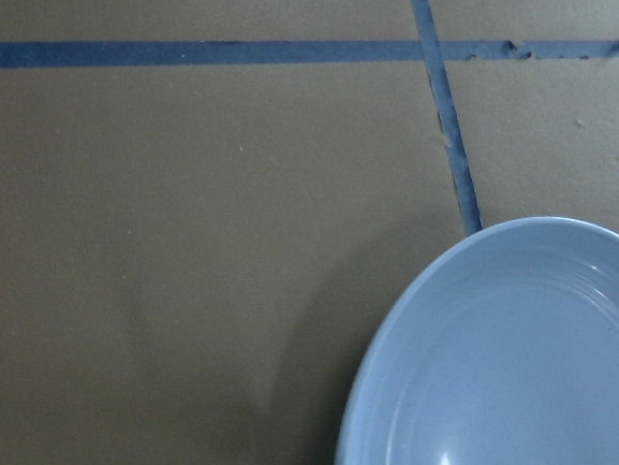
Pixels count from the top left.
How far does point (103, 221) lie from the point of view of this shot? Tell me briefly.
In this image, the depth of point (103, 221) is roughly 0.17 m.

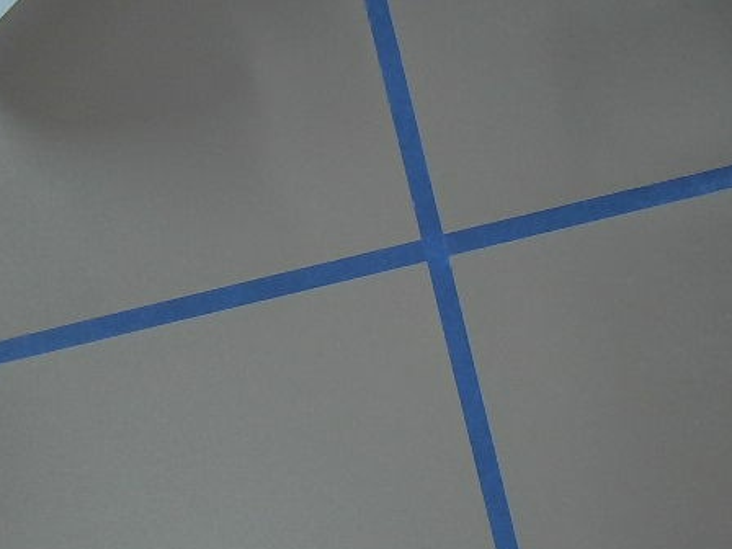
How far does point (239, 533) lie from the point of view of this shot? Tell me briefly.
In this image, the depth of point (239, 533) is roughly 0.34 m.

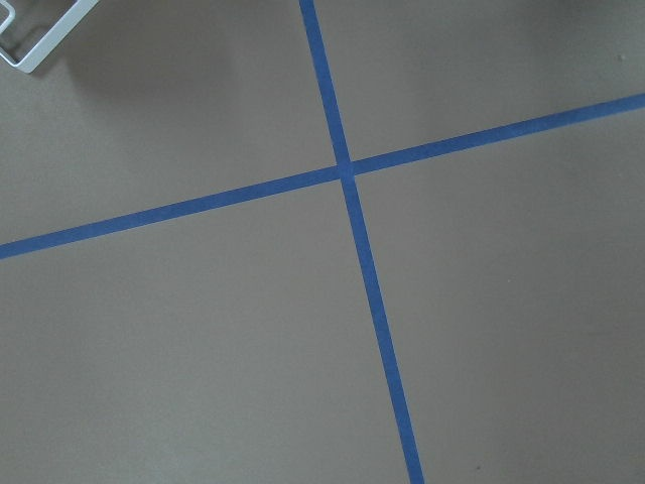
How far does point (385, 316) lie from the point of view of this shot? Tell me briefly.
In this image, the depth of point (385, 316) is roughly 0.33 m.

